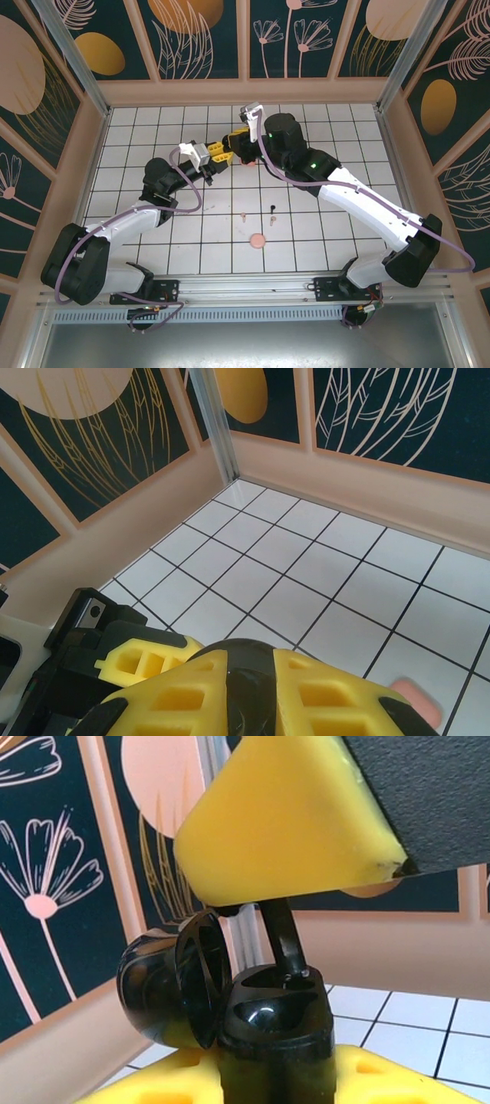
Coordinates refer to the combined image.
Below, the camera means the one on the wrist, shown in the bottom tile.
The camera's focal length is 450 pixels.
What's the depth to the spot at pixel (463, 790), in metres? Round it.
0.06 m.
How far does the black charging case at pixel (273, 1055) lie from the point of view of this shot, in metres? Round it.
0.07 m.
What's the 3D distance the black charging case at pixel (273, 1055) to the spot at pixel (77, 859), in metres? Round it.
0.60 m.
between the spot at pixel (165, 1026) and the spot at pixel (77, 859) which is further from camera
The spot at pixel (77, 859).
I'd like to know which is nearer the camera: the spot at pixel (445, 867) or the spot at pixel (332, 996).
The spot at pixel (445, 867).
Can you tell how far the spot at pixel (240, 780) is from the camera, in metres? Round it.
0.07 m.
How much is the distance from the spot at pixel (165, 1026) to the spot at pixel (152, 747), in metres? Round it.
0.72 m.
